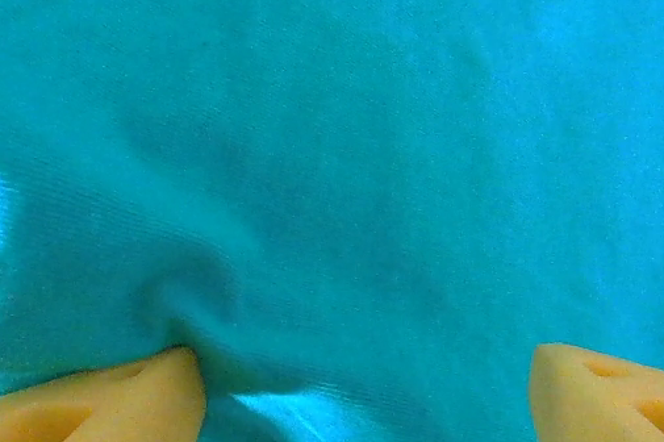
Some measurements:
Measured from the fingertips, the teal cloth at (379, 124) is 4.9 centimetres away.
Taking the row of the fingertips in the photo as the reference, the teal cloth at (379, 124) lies above it.
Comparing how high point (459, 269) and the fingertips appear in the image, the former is higher.
